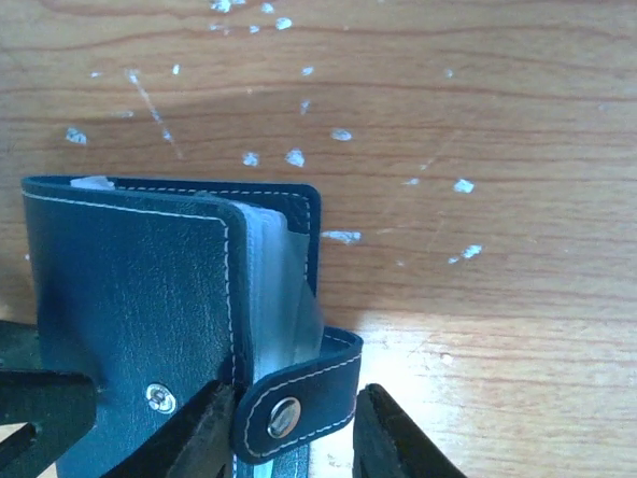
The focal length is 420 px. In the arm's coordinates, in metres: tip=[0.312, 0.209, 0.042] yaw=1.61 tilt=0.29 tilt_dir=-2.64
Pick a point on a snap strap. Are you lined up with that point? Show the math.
Snap strap: pixel (309, 376)
Going straight down, the gripper lands at: (298, 399)
Gap right in the image ≈ 0.002 m
Gap up in the image ≈ 0.006 m
Image right, in the arm's axes = (cos(yaw), sin(yaw)) = (cos(1.61), sin(1.61)) = (-0.039, 0.999)
Image up, in the arm's axes = (-sin(yaw), cos(yaw)) = (-0.999, -0.039)
Move = gap right × image right + gap up × image up = 0.002 × (-0.039, 0.999) + 0.006 × (-0.999, -0.039) = (-0.006, 0.002) m
Target = tip + move = (0.312, 0.209) + (-0.006, 0.002) = (0.306, 0.211) m
Distance to move = √((-0.006)² + 0.002²) = 0.006 m
Lined up (within 0.02 m)? 0.006 < 0.02, so yes
